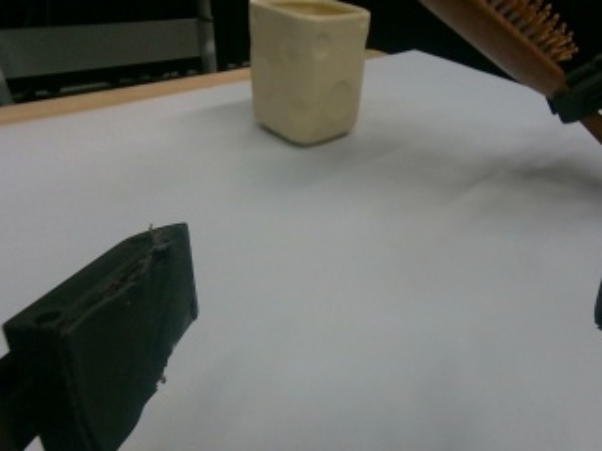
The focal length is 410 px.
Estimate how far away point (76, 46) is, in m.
1.440
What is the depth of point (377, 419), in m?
0.176
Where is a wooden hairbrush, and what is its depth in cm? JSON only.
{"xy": [514, 31], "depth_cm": 27.3}
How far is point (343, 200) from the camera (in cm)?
31.2
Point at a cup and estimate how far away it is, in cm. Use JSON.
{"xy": [309, 32], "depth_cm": 31.0}
